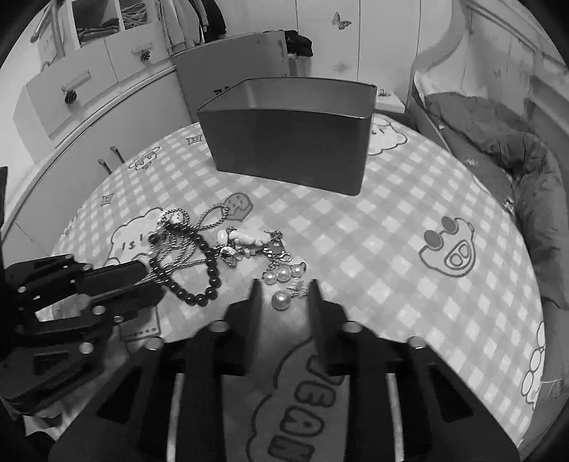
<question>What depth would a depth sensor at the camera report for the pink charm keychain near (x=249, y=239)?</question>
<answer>13.5cm</answer>
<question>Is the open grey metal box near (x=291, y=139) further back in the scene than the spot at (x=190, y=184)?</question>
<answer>no</answer>
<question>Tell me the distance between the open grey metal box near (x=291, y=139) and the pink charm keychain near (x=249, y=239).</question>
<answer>7.7cm</answer>
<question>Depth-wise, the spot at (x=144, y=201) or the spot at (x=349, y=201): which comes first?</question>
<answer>the spot at (x=349, y=201)</answer>
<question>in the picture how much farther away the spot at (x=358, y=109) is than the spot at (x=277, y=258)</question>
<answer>4.7cm</answer>
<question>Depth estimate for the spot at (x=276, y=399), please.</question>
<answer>9.1cm</answer>
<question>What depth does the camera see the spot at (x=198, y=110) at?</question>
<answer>16.1cm</answer>
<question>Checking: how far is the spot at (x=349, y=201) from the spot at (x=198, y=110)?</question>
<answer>15.1cm</answer>
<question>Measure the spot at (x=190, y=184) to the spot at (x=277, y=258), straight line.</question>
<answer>12.5cm</answer>
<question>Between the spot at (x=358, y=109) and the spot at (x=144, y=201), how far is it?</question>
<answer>24.2cm</answer>
